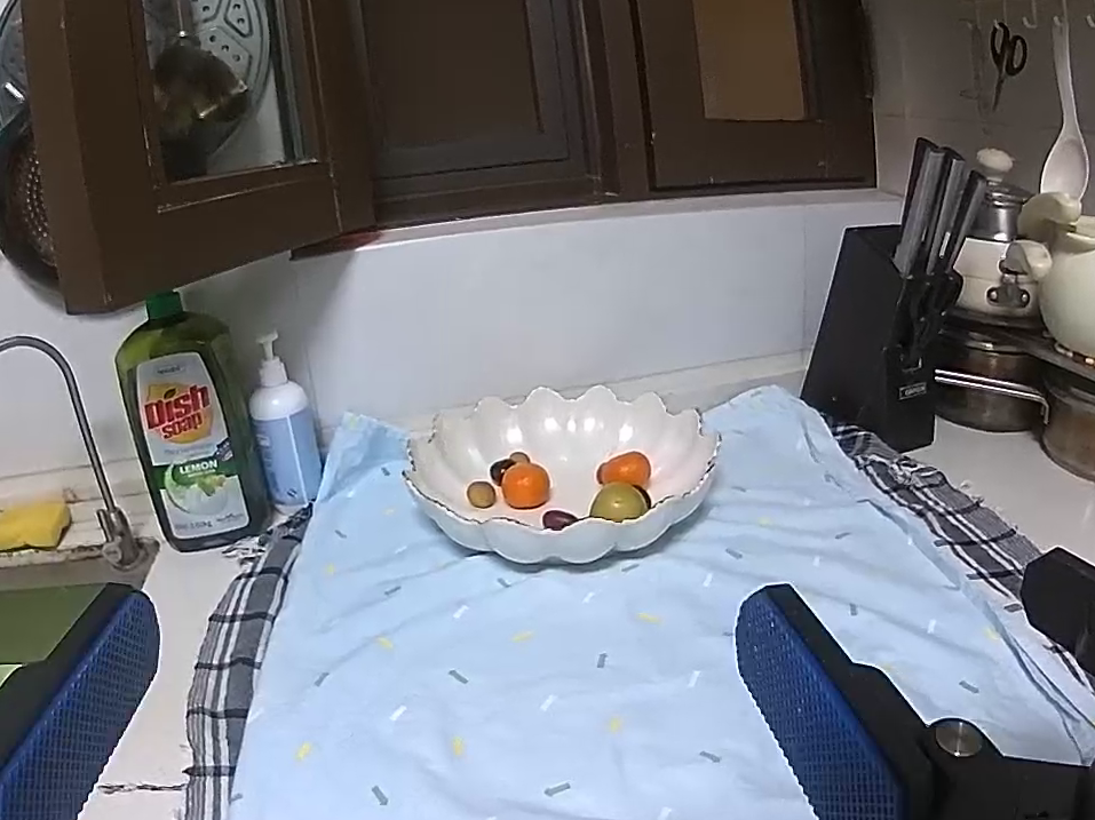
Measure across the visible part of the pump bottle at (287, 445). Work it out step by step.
True size ≈ 17.8 cm
Edge pixels: (266, 335), (300, 508)
Size in the image = sqrt((300 - 266)^2 + (508 - 335)^2) = 176 px
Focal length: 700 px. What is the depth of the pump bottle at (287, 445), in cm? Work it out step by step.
Depth = focal length * true size / size in the image = 700 * 17.8 / 176 = 70.8 cm
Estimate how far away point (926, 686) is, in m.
0.350
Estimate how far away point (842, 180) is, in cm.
81.4
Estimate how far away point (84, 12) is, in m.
0.381
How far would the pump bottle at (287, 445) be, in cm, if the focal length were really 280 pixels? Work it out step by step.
Depth = focal length * true size / size in the image = 280 * 17.8 / 176 = 28.3 cm
